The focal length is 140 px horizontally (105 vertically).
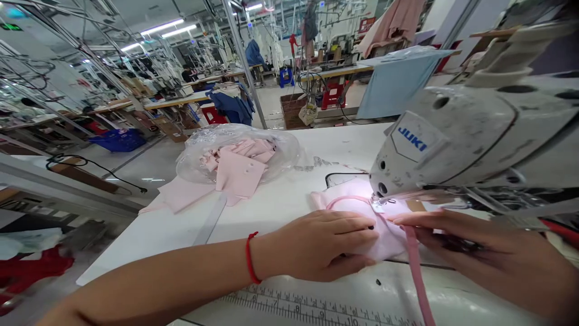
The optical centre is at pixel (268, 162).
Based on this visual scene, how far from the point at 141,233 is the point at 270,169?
300 millimetres

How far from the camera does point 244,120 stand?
5.358ft

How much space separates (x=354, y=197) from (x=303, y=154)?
0.170m

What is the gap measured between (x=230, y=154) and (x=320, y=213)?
23.8 centimetres

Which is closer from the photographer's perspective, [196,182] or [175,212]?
[175,212]

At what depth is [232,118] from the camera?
1691mm

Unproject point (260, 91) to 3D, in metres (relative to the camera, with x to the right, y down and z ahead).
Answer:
(-0.198, -2.471, 3.696)

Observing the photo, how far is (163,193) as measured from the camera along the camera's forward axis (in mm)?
336

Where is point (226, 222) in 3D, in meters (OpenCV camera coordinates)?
(-0.075, 0.143, 0.256)

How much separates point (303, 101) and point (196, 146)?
1.619 meters

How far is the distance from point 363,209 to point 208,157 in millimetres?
337

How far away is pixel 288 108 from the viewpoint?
1653 millimetres

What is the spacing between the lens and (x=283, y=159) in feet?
1.172

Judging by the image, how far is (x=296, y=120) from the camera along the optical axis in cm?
179.7

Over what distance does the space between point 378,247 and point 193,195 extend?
0.342 meters

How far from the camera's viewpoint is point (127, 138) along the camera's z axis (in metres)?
2.706

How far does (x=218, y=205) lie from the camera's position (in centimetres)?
28.7

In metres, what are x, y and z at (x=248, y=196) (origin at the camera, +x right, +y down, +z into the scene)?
(-0.041, 0.092, 0.292)

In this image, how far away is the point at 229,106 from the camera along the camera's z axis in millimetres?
1472
